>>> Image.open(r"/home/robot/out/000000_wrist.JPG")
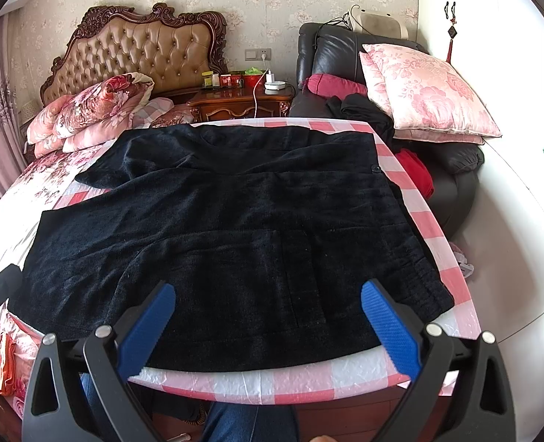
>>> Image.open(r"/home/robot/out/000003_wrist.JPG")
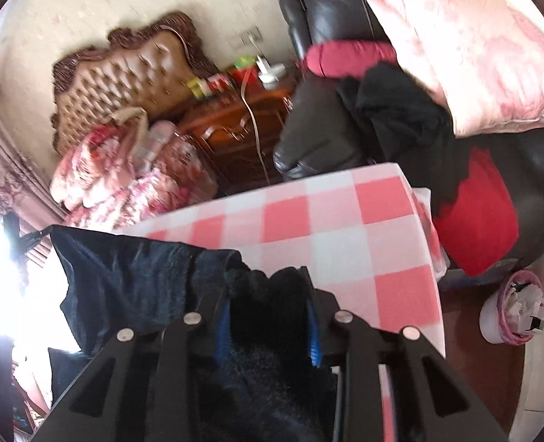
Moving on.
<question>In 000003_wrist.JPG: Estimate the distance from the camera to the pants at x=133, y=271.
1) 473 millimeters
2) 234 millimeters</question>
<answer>2</answer>
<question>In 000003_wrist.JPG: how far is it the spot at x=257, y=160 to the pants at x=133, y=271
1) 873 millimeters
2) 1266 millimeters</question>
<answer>1</answer>
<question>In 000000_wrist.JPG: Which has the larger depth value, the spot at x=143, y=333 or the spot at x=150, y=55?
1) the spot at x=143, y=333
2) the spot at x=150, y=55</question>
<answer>2</answer>
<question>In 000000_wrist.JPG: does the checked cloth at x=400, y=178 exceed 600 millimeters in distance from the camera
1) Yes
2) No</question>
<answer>2</answer>
